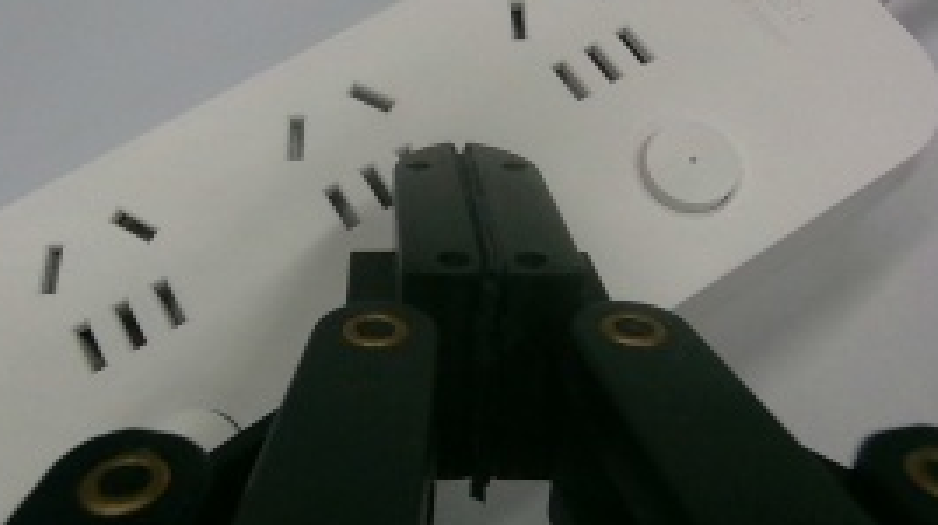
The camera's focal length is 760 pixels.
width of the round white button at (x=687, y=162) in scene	1.5 cm
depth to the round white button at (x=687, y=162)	11.7 cm
